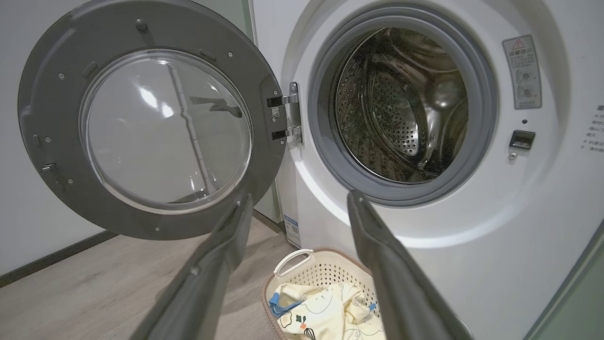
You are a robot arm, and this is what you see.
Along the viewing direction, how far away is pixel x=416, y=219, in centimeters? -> About 41.9 cm
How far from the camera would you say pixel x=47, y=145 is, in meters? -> About 0.340 m
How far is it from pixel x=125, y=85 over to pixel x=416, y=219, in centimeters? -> About 54.5 cm
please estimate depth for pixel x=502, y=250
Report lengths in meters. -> About 0.316 m
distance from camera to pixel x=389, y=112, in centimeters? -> About 65.7 cm
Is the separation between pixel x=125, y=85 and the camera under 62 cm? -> Yes
